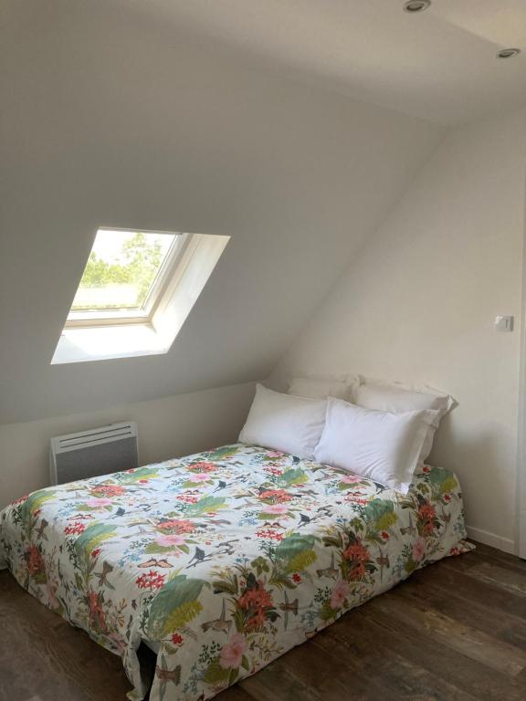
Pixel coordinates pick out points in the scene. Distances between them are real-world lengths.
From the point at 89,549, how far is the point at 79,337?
4.23 feet

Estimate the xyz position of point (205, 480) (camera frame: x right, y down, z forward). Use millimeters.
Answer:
(-289, 660, 3016)

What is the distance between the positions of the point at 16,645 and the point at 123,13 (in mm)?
2268

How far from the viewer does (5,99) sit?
1.79m

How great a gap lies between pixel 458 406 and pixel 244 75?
6.57 ft

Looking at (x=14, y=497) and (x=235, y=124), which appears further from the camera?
(x=14, y=497)

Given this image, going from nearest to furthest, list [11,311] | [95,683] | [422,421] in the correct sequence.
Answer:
[95,683]
[11,311]
[422,421]

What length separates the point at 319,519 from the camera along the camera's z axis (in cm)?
253

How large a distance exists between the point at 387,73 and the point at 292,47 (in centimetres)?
47

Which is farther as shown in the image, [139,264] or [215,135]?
[139,264]

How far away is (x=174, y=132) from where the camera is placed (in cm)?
221

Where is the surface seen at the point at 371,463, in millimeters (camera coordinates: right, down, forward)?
(541, 564, 2973)

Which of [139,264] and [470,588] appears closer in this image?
[470,588]

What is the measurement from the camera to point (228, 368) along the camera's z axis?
3.88m

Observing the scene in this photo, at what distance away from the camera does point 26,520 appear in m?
2.67

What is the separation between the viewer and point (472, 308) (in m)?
3.10

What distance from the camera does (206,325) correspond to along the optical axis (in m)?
3.36

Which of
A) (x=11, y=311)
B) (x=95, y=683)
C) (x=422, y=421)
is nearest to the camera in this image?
(x=95, y=683)

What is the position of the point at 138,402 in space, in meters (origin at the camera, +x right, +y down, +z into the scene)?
(-0.76, 0.31, 3.61)

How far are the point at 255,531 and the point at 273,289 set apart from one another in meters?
1.49

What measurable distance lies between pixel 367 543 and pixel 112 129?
193 cm

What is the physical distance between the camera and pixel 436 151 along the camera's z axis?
3.23m

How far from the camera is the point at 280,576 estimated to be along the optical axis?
87.4 inches
